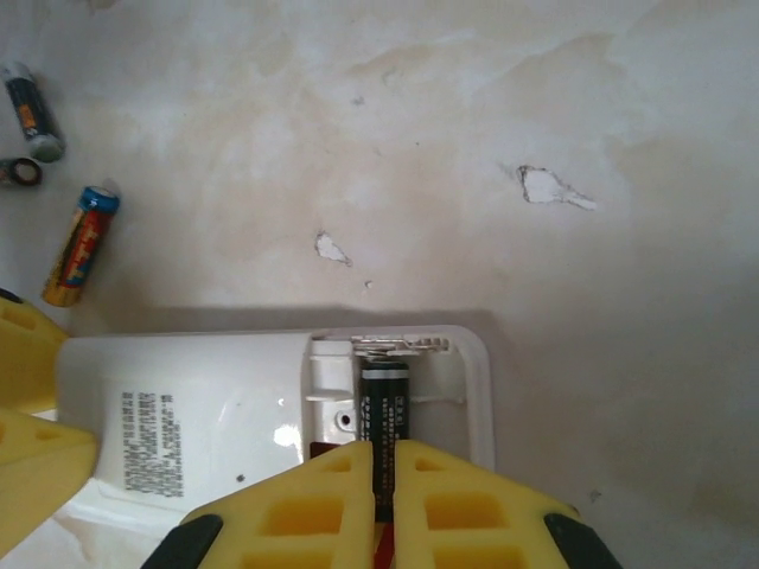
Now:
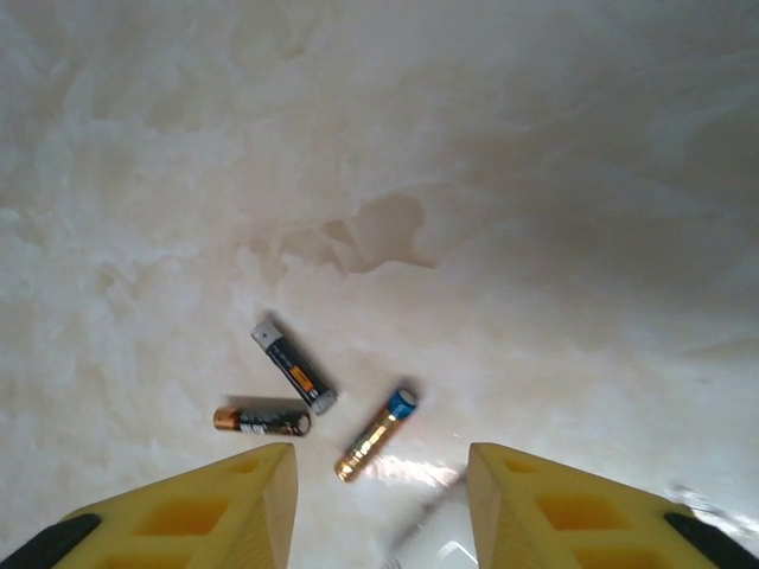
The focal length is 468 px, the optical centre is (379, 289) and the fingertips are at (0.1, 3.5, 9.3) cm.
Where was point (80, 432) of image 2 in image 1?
out of view
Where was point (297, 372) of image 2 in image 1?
[24, 110]
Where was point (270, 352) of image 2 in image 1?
[8, 88]
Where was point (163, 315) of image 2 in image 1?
out of view
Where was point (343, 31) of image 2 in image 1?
out of view
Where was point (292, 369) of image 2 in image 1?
[21, 106]
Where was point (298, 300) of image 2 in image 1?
[53, 44]
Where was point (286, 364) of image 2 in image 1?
[17, 101]
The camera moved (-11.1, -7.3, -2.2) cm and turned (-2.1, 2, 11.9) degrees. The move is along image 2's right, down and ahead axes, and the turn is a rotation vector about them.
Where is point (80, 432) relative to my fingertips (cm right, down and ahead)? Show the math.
Same point in image 1: out of view, so can't triangulate
Depth by eye ≈ 25.0 cm
Right of the camera ≈ -16.2 cm
Down from the camera ≈ 7.7 cm
Offset = (right, down, depth) - fingertips = (-16.2, 7.7, 25.0) - (0.1, 3.5, 9.3) = (-16.3, 4.2, 15.7) cm
Between the fingers? no
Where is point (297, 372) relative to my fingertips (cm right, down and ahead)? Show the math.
Same point in image 1: (24, 110)
Lens distortion: small
Corrected for the turn = (24, 110) rotated by (2.1, -2, -11.9) degrees = (-40, 167)
Disparity in x = -40 - 297 = -337 px
Pixels from centre = -40 - 379 = -419 px
Depth = (focal length × move right - pixels from centre × move ahead) / disparity = (468 × (-11.1) - (-419) × (-2.2)) / (-337) = (-5194.8 - 921.8) / (-337) = -6116.6 / (-337) = 18.2 cm
Right of the camera = (x - centre x) × depth / focal length = (297 - 379) × 18.2 / 468 = -3.2 cm
Down from the camera = (y - centre y) × depth / focal length = (372 - 289) × 18.2 / 468 = 3.2 cm
Offset = (right, down, depth) - fingertips = (-3.2, 3.2, 18.2) - (0.1, 3.5, 9.3) = (-3.3, -0.3, 8.9) cm
Between the fingers? no
